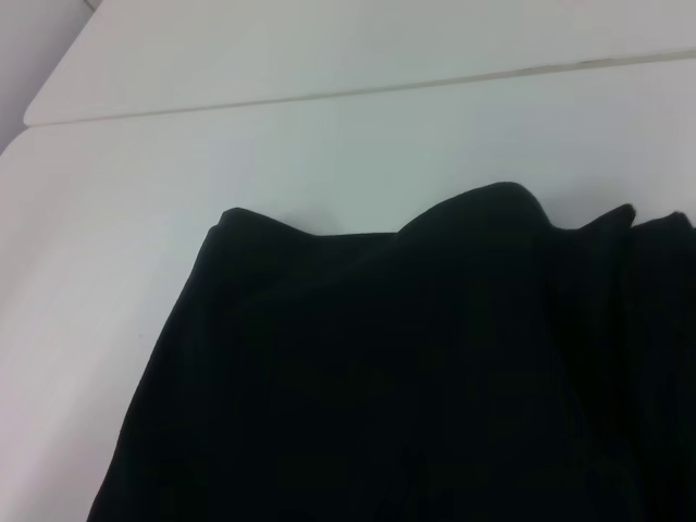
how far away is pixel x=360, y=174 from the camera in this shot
The camera is 14.3 inches from pixel x=360, y=174.
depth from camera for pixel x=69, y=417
Somewhere near 14.9 inches.
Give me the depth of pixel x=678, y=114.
Approximately 11.1 inches.
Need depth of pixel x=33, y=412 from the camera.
Around 15.7 inches.
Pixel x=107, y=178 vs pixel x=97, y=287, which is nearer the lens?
Pixel x=97, y=287 is the nearer one.
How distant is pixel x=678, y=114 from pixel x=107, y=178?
It's about 15.9 inches.
